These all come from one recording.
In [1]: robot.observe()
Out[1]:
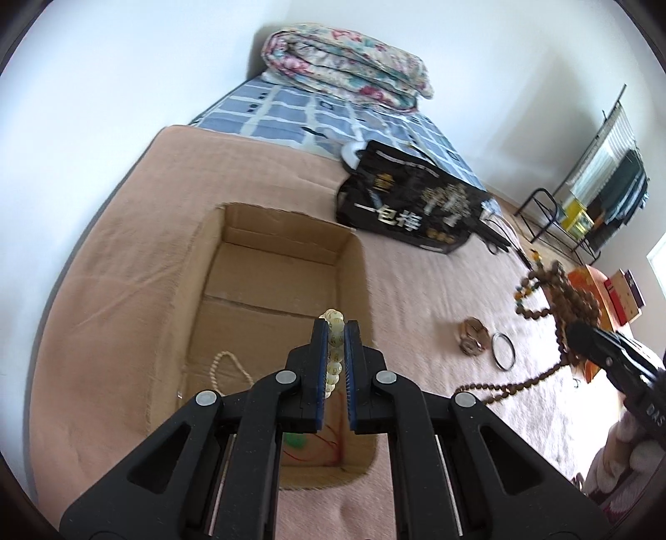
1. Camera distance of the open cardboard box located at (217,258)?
~28.1 centimeters
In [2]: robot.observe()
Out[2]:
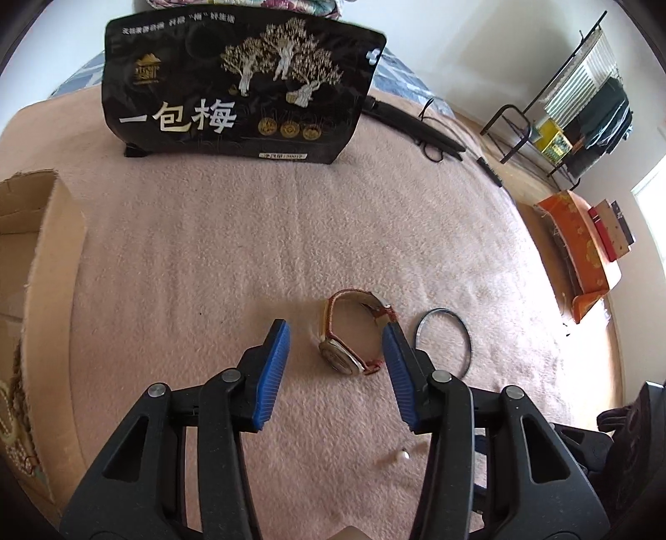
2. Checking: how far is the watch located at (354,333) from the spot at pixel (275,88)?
~20.1 centimeters
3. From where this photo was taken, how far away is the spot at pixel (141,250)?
~15.0 centimeters
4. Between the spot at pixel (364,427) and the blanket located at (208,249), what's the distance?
~16.7 centimeters
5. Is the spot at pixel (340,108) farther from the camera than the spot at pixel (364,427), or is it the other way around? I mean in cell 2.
the spot at pixel (340,108)
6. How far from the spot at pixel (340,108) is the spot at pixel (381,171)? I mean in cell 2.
~10.2 centimeters
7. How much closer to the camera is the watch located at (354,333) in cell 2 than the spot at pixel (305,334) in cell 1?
8.8 centimeters
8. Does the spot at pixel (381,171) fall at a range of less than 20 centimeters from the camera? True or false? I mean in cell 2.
false
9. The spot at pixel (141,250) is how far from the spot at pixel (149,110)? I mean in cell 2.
~12.1 centimeters
